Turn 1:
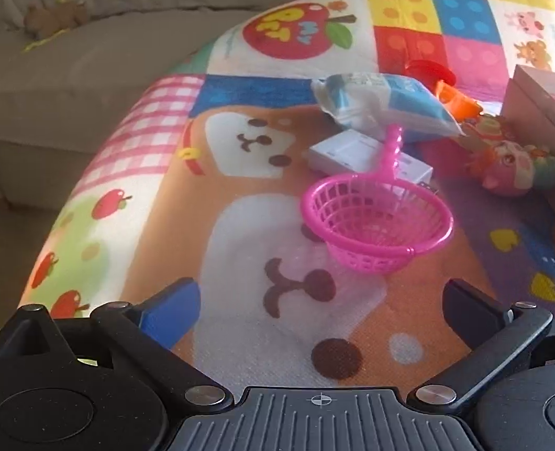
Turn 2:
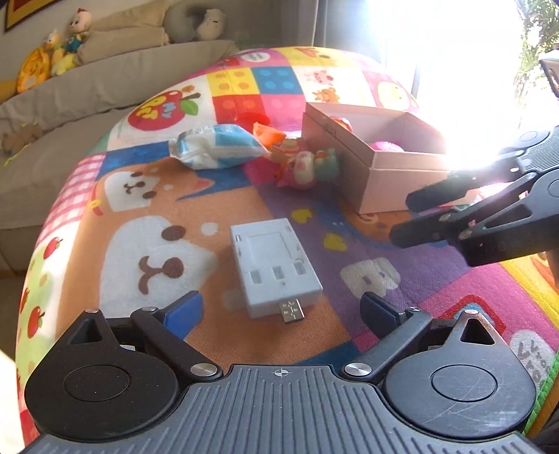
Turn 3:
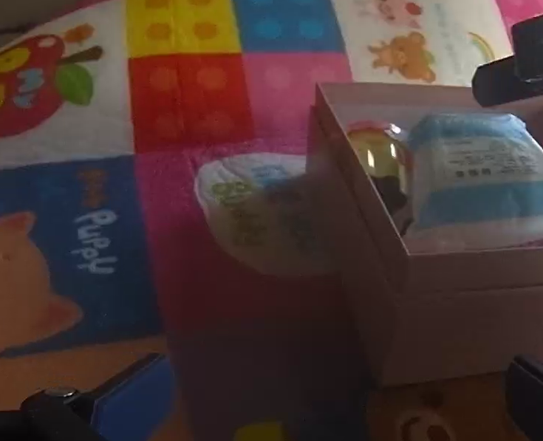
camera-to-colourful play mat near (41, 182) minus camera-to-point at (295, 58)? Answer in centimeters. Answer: -11.4
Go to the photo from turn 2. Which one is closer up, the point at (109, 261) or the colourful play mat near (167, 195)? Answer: point at (109, 261)
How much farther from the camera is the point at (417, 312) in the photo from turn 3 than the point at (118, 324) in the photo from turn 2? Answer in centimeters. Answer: 12.6
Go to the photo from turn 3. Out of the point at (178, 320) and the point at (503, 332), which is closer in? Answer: point at (503, 332)
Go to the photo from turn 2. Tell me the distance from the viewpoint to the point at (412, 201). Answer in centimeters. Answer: 20.6
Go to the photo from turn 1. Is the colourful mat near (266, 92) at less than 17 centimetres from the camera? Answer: No
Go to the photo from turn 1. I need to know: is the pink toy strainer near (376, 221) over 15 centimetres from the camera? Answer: Yes
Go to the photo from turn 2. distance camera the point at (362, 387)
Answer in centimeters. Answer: 5.1
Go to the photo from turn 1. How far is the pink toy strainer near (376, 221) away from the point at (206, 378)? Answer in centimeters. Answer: 17.4
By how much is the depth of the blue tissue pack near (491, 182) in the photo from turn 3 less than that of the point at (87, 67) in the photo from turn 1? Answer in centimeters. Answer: 50.9
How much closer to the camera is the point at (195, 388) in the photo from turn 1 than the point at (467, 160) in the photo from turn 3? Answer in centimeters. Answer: 18.3
